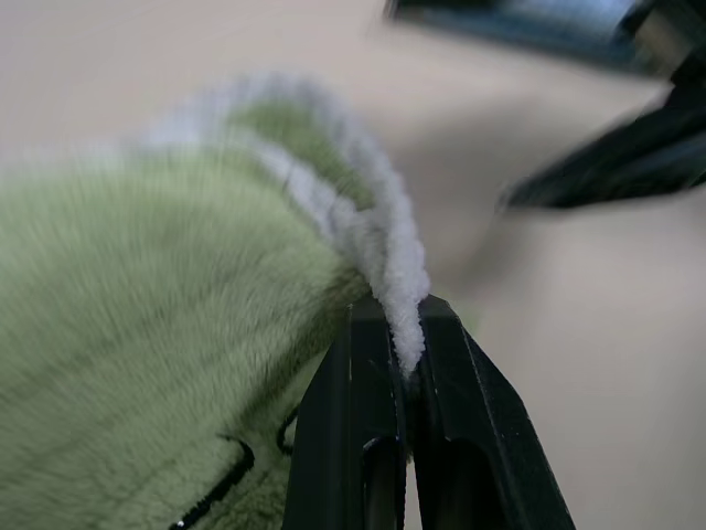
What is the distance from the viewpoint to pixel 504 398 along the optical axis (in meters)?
0.07

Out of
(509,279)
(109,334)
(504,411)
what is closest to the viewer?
(504,411)

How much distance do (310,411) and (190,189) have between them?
5.9cm

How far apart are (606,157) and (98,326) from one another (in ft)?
0.38

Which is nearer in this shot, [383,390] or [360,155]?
[383,390]

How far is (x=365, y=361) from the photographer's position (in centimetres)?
6.7

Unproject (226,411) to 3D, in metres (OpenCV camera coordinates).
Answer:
(-0.025, 0.029, 0.087)

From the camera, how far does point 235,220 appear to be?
9.8 cm

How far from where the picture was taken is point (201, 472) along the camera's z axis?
0.269 feet

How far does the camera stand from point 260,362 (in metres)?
0.09

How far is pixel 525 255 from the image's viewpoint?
6.56 inches

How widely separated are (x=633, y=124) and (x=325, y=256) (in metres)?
0.08

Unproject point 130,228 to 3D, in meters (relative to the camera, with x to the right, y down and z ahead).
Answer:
(-0.046, -0.008, 0.090)

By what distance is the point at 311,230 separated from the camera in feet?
0.33

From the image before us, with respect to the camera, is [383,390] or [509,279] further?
[509,279]

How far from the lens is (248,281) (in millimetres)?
95

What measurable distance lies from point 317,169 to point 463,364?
5.8 centimetres

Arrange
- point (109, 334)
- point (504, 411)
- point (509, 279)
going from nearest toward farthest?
point (504, 411)
point (109, 334)
point (509, 279)

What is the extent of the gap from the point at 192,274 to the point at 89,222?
23mm

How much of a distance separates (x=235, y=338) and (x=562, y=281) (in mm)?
124

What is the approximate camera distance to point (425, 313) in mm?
77

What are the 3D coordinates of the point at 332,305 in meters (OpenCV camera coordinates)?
(-0.005, 0.008, 0.097)

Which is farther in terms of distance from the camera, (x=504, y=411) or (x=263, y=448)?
(x=263, y=448)
